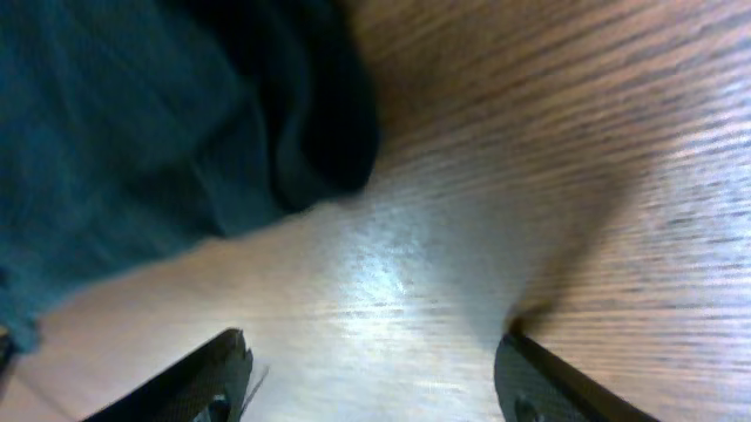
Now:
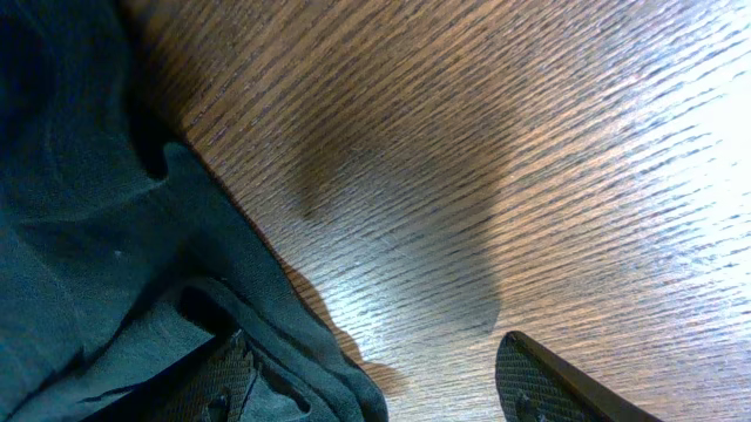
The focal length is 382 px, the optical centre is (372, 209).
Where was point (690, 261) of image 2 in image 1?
out of view
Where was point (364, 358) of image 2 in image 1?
hidden
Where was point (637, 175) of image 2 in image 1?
out of view
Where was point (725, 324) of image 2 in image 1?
out of view
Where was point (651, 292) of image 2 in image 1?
out of view
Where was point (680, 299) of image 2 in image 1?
out of view
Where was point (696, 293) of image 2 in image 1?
out of view
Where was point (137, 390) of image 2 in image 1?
on the gripper
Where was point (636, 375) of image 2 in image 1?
out of view
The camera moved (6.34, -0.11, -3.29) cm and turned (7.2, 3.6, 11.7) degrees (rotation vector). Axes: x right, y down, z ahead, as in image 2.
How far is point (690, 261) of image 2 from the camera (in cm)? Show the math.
In image 1: out of view, so can't triangulate
Estimated depth ≈ 7.9 cm
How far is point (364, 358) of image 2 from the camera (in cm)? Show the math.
In image 1: hidden, so can't triangulate
Estimated depth ≈ 12.5 cm
